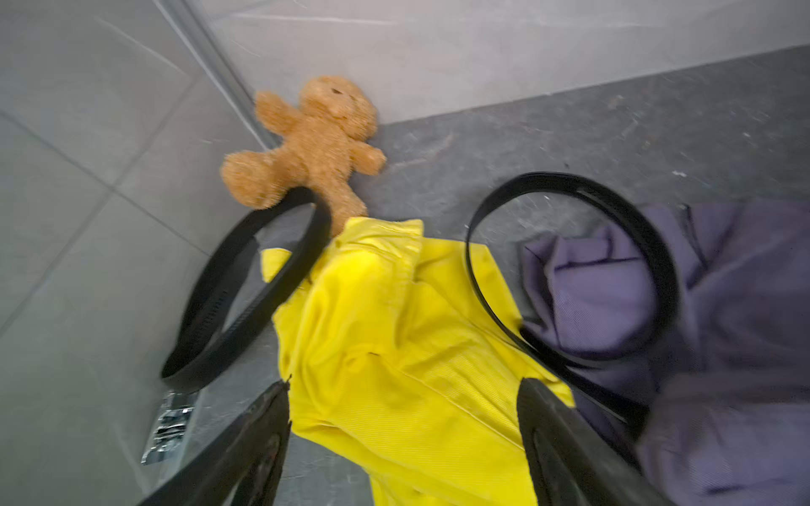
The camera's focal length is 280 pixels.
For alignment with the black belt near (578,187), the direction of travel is right.
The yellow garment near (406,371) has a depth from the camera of ten inches.
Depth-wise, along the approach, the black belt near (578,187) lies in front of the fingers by thirteen inches.
